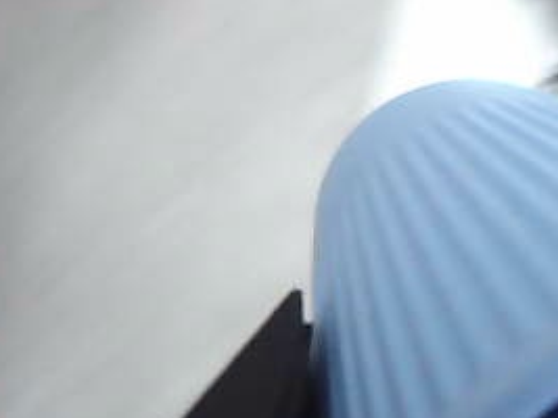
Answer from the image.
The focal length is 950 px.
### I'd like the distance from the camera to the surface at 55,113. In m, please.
0.276 meters

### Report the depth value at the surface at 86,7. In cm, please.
28.5 centimeters

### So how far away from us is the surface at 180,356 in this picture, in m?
0.290 meters

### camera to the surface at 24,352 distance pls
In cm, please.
26.3 centimeters

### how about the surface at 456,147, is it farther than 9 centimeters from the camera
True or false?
True

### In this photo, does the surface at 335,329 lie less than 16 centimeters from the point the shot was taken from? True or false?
True

